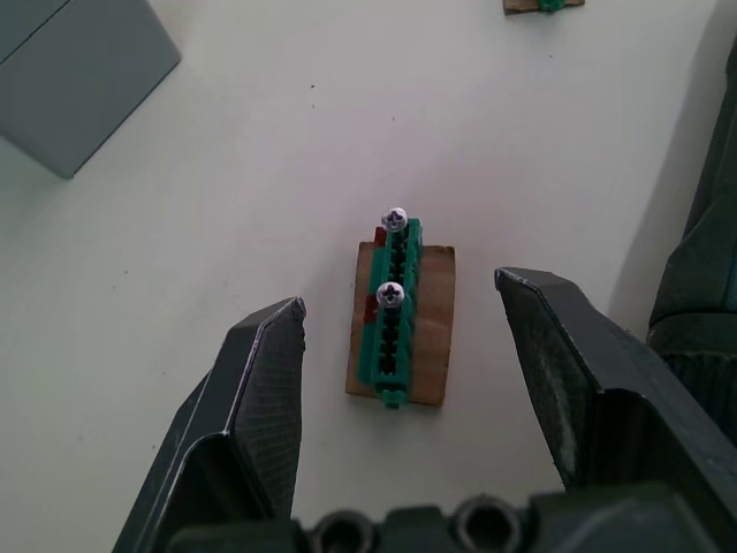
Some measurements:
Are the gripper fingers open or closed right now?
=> open
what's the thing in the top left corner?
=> a plain grey box-like object
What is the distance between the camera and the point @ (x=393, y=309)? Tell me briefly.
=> Estimated at 10.8cm.
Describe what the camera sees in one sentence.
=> A white surface seen between two black gripper fingers, with a green connector-like part holding two screws on a brown backing in the middle, a grey box-like object at upper left and something dark along the right edge.
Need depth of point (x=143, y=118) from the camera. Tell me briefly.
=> I'd say 16.3cm.
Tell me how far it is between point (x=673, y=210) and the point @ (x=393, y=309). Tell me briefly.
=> Best guess: 8.5cm.
